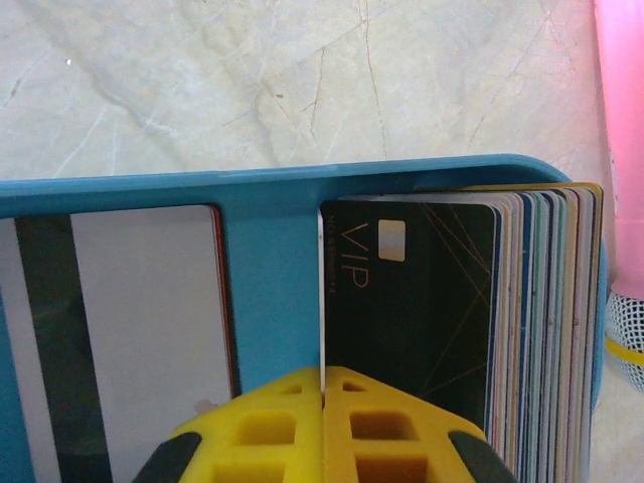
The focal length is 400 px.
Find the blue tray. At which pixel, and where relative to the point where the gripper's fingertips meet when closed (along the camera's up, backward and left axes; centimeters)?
(272, 186), offset (5.2, -2.7, 1.5)

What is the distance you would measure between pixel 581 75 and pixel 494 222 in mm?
125

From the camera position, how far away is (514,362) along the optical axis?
0.085 metres

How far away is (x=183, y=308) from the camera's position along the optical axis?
0.117 metres

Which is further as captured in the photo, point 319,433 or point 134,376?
point 134,376

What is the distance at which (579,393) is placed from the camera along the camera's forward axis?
97mm

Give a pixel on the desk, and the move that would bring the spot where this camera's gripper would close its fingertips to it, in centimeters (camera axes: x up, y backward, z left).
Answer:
(201, 81), offset (8.3, -2.4, 3.6)

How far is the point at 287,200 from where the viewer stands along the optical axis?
0.397 feet

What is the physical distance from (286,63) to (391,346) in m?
0.090

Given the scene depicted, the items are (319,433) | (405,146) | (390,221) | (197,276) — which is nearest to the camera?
(319,433)

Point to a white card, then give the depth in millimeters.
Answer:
(141, 322), 113 millimeters

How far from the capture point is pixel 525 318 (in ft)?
0.277

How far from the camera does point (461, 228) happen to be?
82 millimetres

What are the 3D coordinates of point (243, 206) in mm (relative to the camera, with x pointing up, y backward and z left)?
(11, -118, 22)

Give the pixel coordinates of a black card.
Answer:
[413,303]

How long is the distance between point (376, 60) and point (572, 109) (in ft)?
0.287

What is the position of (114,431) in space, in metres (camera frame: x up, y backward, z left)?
(-0.055, -0.114, 0.059)

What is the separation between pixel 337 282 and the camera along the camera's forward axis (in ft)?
0.361

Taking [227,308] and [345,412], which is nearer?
[345,412]

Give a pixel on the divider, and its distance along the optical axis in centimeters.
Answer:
(269,292), 12.4 centimeters

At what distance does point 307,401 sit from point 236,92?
3.59 inches

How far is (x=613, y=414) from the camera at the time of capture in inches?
7.37
